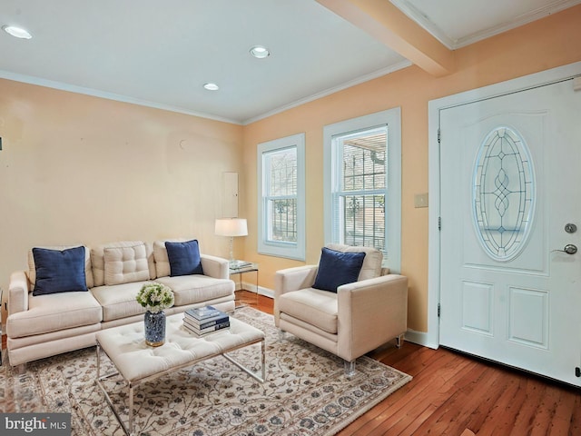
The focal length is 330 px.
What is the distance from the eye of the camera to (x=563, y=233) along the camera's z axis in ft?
7.37

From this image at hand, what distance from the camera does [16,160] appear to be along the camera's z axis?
3.25 metres

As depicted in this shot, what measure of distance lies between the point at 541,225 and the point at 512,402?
47.9 inches

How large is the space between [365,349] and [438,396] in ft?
1.86

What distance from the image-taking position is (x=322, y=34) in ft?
8.34

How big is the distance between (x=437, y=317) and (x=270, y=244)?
241cm

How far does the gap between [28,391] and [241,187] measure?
3431 millimetres

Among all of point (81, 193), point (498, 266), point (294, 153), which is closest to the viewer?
point (498, 266)

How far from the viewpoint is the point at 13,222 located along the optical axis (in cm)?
323

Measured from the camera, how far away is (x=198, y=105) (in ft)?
14.1

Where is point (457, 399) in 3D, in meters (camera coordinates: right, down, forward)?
(1.09, 1.19, 2.14)

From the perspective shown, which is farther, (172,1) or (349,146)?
(349,146)

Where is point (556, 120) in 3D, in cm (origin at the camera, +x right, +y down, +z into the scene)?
(185, -68, 226)

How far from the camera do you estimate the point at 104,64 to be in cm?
305

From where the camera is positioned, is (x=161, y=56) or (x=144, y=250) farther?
(x=144, y=250)

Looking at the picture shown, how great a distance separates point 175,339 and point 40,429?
78 cm

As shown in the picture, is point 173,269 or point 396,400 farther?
point 173,269

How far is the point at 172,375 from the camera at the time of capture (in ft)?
7.98

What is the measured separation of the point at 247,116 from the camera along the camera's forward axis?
189 inches

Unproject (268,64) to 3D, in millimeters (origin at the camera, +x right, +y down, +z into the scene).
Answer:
(-210, -1452, 3072)

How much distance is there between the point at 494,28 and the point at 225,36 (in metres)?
2.06

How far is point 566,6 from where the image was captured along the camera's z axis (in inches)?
85.7

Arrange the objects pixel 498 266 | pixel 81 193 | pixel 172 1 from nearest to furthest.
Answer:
pixel 172 1 → pixel 498 266 → pixel 81 193
